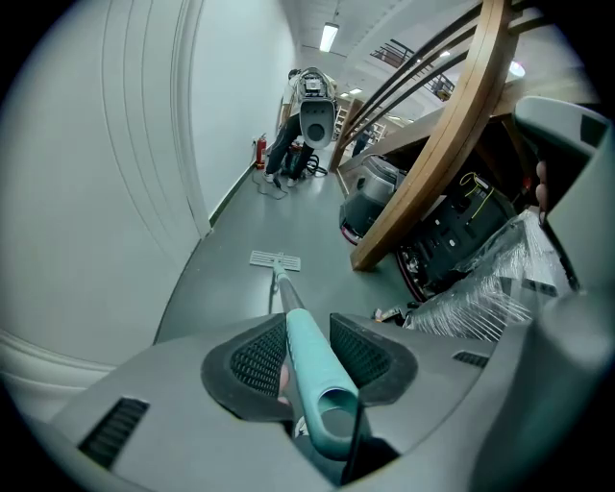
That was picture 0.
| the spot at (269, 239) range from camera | 1.36m |
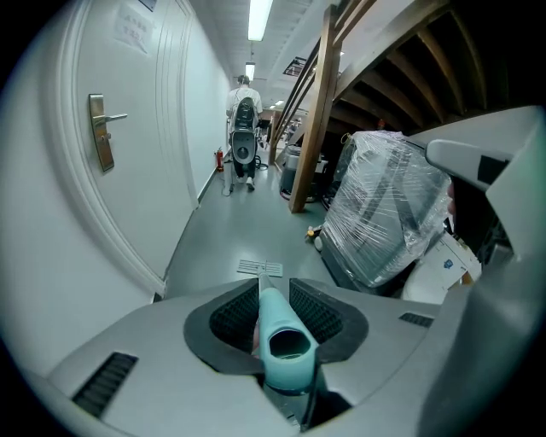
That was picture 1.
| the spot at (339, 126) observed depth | 1.53m |
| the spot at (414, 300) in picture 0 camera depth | 1.26m |
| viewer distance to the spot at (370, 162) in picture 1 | 0.69m |
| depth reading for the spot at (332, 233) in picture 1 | 1.13m |
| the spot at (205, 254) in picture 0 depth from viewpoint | 1.08m |
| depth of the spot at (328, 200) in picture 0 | 2.10m |
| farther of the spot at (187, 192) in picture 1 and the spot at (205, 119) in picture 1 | the spot at (205, 119) in picture 1 |
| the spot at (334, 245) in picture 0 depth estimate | 1.51m |
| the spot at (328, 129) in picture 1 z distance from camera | 1.56m |
